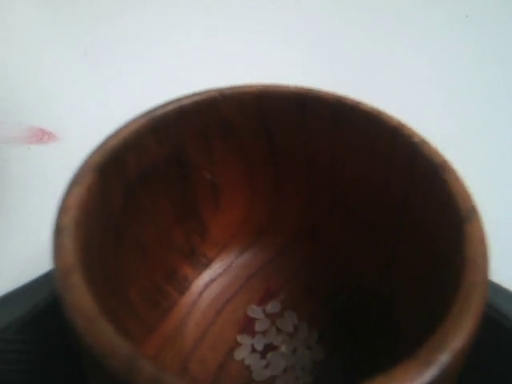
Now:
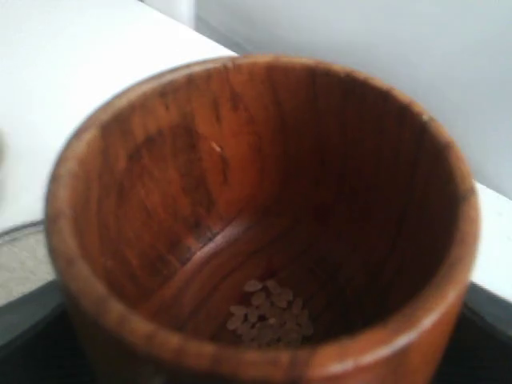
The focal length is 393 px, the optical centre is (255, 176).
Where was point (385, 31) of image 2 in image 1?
out of view
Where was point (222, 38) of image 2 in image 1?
out of view
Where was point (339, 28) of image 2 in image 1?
out of view
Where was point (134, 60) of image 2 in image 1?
out of view
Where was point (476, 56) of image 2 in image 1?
out of view
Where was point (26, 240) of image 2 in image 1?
out of view
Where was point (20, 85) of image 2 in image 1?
out of view
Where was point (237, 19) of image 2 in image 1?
out of view
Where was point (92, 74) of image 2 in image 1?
out of view
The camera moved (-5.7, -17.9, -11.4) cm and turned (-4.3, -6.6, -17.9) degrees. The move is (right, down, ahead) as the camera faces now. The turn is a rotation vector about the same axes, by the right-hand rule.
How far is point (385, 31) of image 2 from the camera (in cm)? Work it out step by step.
Match in image 1: out of view, so can't triangulate
Depth ~ 45.5 cm
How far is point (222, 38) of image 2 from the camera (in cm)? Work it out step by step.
Match in image 1: out of view, so can't triangulate
Depth ~ 57.9 cm
